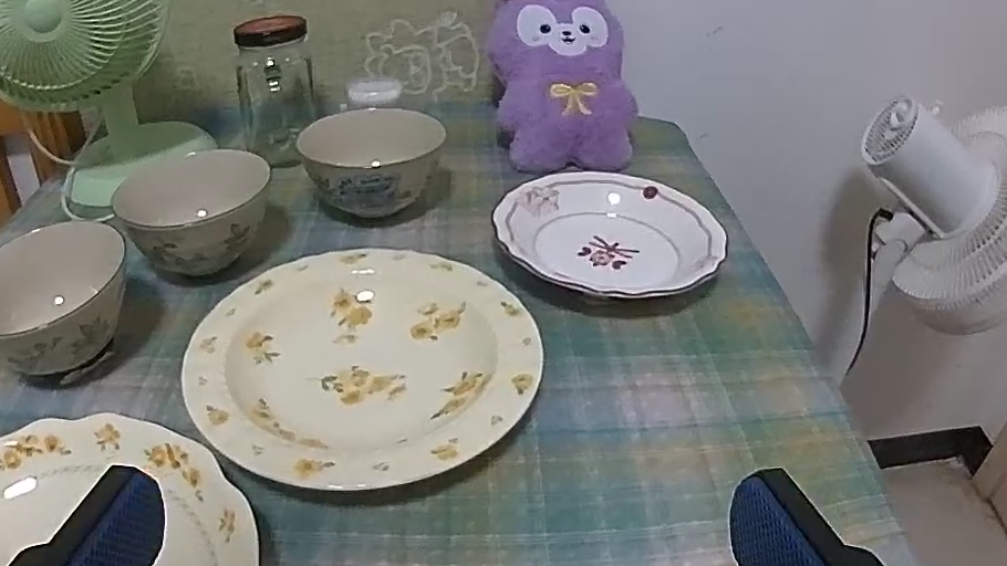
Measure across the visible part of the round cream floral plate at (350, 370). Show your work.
Physical size ≈ 20.3 cm
Opposite edges: (184, 385), (542, 355)
Size in the image = √((542 - 184)² + (385 - 355)²) = 359 px
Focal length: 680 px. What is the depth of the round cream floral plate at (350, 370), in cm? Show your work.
Distance = focal length · physical size / size in the image = 680 · 20.3 / 359 = 38.5 cm
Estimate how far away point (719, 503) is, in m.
0.326
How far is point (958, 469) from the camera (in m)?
1.144
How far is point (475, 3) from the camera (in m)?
0.703
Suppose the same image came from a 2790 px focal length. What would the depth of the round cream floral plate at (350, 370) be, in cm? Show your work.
Distance = focal length · physical size / size in the image = 2790 · 20.3 / 359 = 157.8 cm
